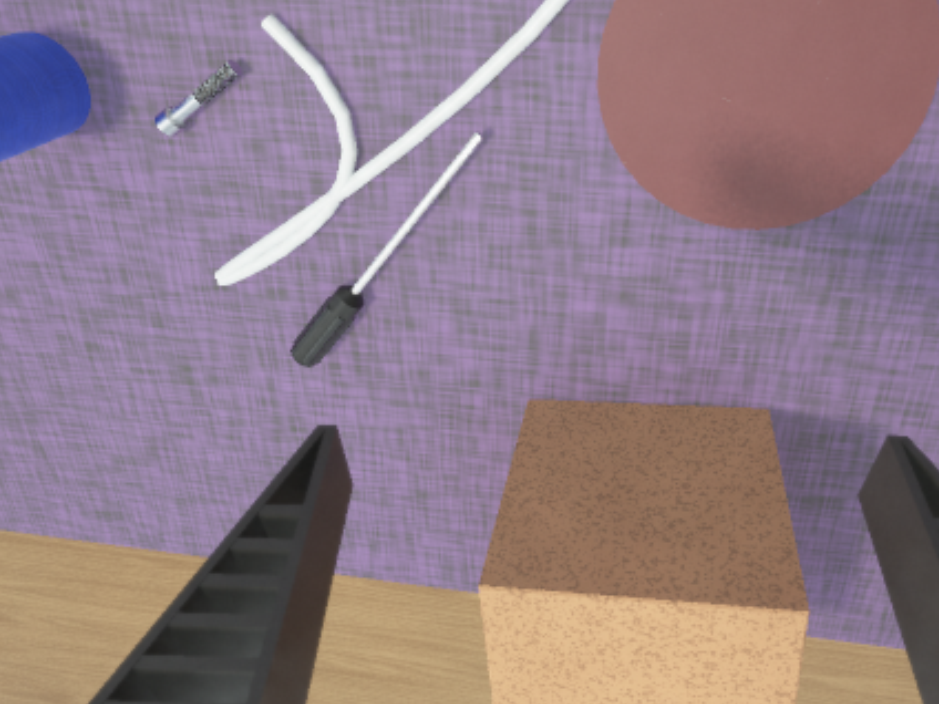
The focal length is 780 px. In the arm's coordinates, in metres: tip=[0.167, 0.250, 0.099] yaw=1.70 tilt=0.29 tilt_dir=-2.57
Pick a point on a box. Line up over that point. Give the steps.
Box: pixel (643, 570)
Where the gripper would land: (637, 158)
Offset right in the picture ≈ 0.011 m
Offset up in the picture ≈ -0.102 m
Picture right, in the arm's axes = (cos(yaw), sin(yaw)) = (cos(1.70), sin(1.70)) = (-0.129, 0.992)
Picture up, in the arm's axes = (-sin(yaw), cos(yaw)) = (-0.992, -0.129)
Move = offset right * picture right + offset up * picture up = 0.011 * (-0.129, 0.992) + (-0.102) * (-0.992, -0.129) = (0.100, 0.024) m
Target = tip + move = (0.167, 0.250) + (0.100, 0.024) = (0.267, 0.274) m
Distance to move = sqrt(0.100^2 + 0.024^2) = 0.103 m
Lined up already (within 0.02 m)? 0.103 >= 0.02, so no
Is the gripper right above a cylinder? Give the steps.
Cylinder: pixel (18, 96)
Where the gripper would land: (637, 158)
Offset right in the picture ≈ -0.202 m
Offset up in the picture ≈ 0.020 m
Picture right, in the arm's axes = (cos(yaw), sin(yaw)) = (cos(1.70), sin(1.70)) = (-0.129, 0.992)
Picture up, in the arm's axes = (-sin(yaw), cos(yaw)) = (-0.992, -0.129)
Move = offset right * picture right + offset up * picture up = -0.202 * (-0.129, 0.992) + 0.020 * (-0.992, -0.129) = (0.006, -0.203) m
Target = tip + move = (0.167, 0.250) + (0.006, -0.203) = (0.173, 0.047) m
Distance to move = sqrt(0.006^2 + (-0.203)^2) = 0.203 m
Lined up (within 0.02 m)? 0.203 >= 0.02, so no
